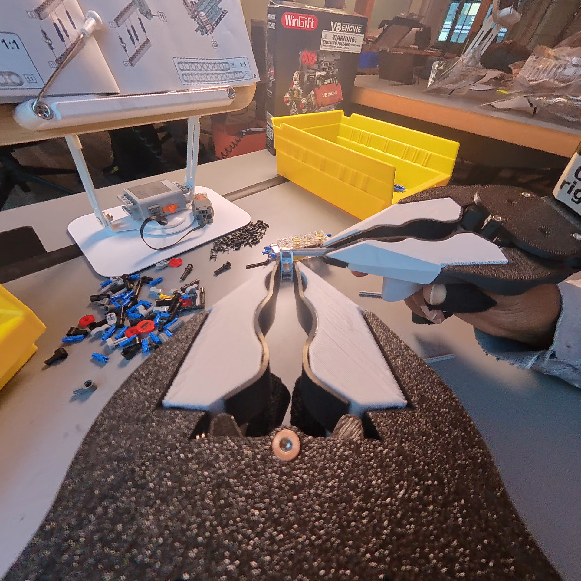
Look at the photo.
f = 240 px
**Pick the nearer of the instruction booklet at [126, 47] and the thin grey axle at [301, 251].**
the thin grey axle

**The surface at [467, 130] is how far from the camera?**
48.9 centimetres

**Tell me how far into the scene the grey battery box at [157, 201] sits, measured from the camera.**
34.7 centimetres

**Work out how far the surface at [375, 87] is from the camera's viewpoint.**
59.8 centimetres

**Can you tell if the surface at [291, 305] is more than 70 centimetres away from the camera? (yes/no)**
no

